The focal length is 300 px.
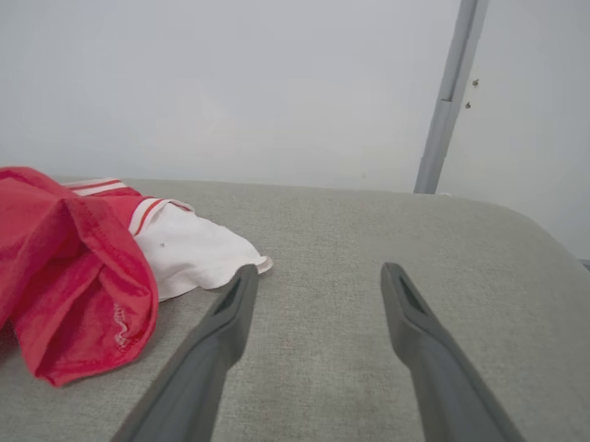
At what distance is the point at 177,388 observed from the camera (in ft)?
0.20

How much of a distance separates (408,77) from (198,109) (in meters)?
0.35

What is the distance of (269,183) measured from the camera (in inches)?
23.20

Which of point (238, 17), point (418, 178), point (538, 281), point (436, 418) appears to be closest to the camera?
point (436, 418)

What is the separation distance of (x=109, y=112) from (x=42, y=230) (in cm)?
43.7

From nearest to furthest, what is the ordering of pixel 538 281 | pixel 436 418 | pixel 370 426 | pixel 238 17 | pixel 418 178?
pixel 436 418, pixel 370 426, pixel 538 281, pixel 238 17, pixel 418 178

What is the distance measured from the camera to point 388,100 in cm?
49.9

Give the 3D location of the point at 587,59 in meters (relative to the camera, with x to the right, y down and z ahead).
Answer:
(0.508, -0.282, 0.475)

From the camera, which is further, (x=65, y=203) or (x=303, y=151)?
(x=303, y=151)

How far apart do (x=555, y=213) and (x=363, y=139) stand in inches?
19.49

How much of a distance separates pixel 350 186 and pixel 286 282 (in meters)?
0.38

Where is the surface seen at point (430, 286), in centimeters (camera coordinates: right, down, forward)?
(11.3, 5.5, 24.6)

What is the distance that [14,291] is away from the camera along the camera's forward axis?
0.585 ft

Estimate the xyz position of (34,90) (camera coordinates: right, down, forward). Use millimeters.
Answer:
(-442, -222, 517)

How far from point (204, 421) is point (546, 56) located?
69.1 cm

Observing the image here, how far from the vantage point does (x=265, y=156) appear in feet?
1.84

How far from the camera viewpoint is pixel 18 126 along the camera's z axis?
0.55 meters

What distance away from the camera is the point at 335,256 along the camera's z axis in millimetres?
271

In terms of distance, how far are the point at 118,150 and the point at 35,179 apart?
36.8 cm

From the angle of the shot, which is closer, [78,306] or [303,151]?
[78,306]

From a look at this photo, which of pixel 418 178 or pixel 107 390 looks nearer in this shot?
pixel 107 390

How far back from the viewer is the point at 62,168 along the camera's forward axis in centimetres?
59.1

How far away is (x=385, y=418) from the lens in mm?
164
